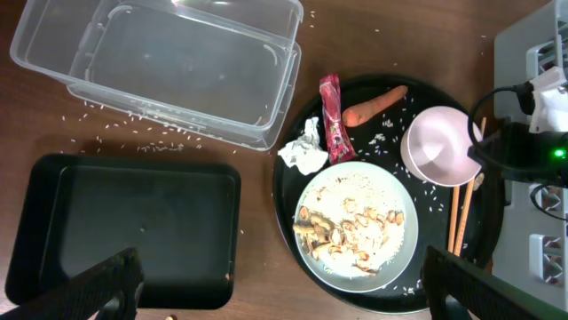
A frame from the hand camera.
If the red crinkled wrapper slid straight toward the gripper, which way would it move across this image, left or right?
Answer:
left
If the gripper sweeps from the far right of the camera view to the far left, does it pass the red crinkled wrapper after or before passing its current position?
Answer:
before
